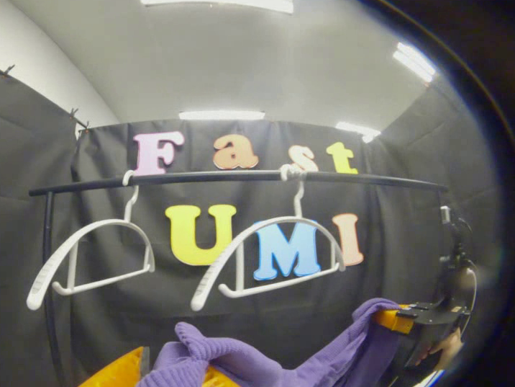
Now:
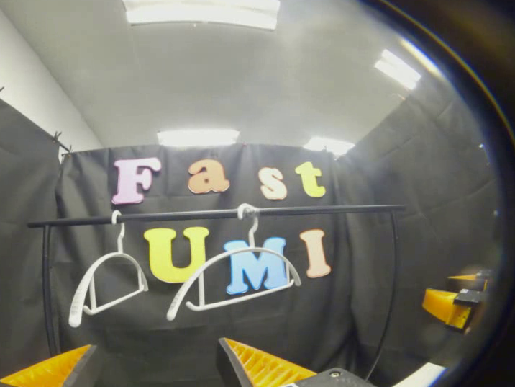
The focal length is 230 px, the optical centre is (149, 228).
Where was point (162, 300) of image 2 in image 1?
[185, 284]
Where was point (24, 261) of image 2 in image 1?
[35, 241]
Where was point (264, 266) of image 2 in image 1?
[294, 250]
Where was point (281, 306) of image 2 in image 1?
[310, 296]
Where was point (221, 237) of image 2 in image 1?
[249, 217]
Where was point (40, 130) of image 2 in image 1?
[54, 105]
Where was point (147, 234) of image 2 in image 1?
[169, 211]
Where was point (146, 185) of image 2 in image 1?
[168, 160]
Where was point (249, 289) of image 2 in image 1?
[278, 275]
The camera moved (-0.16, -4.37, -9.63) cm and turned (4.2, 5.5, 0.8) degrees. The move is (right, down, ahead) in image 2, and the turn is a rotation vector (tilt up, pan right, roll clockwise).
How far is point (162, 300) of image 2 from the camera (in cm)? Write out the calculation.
Same point in image 1: (185, 284)
Lens distortion: too large to triangulate
Depth ≈ 104.8 cm
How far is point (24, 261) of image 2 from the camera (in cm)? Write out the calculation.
Same point in image 1: (35, 241)
Lens distortion: too large to triangulate
Depth ≈ 99.8 cm
